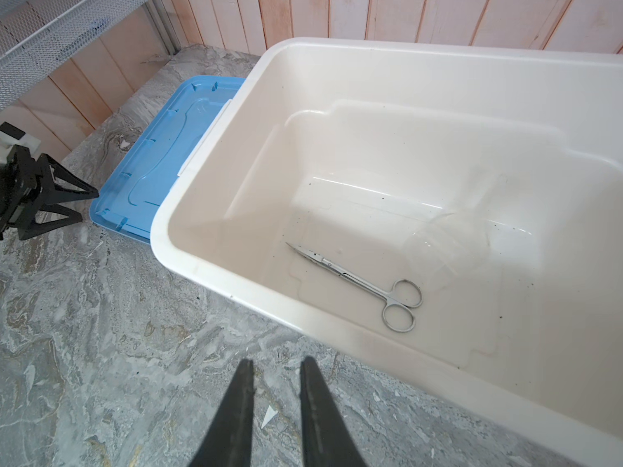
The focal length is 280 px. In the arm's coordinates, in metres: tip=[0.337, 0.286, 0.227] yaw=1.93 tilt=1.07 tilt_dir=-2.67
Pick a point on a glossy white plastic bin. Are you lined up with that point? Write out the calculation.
Glossy white plastic bin: pixel (413, 66)
Going straight down, the gripper lands at: (316, 397)
Gap right in the image ≈ 0.115 m
Gap up in the image ≈ 0.224 m
Image right, in the arm's axes = (cos(yaw), sin(yaw)) = (cos(1.93), sin(1.93)) = (-0.352, 0.936)
Image up, in the arm's axes = (-sin(yaw), cos(yaw)) = (-0.936, -0.352)
Move = gap right * image right + gap up * image up = 0.115 * (-0.352, 0.936) + 0.224 * (-0.936, -0.352) = (-0.250, 0.029) m
Goal = tip + move = (0.337, 0.286) + (-0.250, 0.029) = (0.087, 0.315) m
Length of the move = sqrt((-0.250)^2 + 0.029^2) = 0.252 m
Lined up (within 0.02 m)? 0.252 >= 0.02, so no
